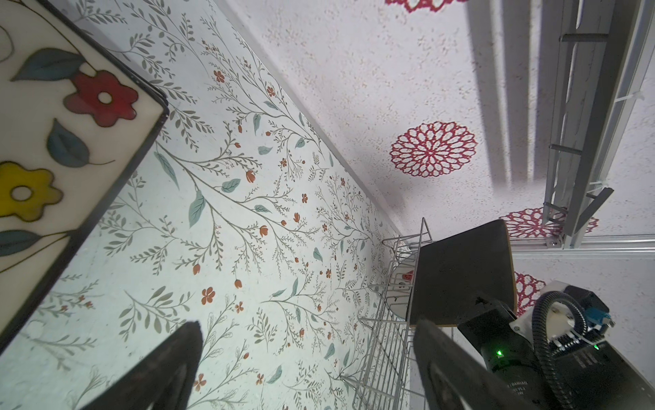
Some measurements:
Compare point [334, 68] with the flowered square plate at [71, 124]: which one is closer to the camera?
The flowered square plate at [71, 124].

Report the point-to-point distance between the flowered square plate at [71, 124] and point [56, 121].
Roughly 0.7 cm.

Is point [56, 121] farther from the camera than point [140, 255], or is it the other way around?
Point [140, 255].

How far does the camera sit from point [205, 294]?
Roughly 25.5 cm.

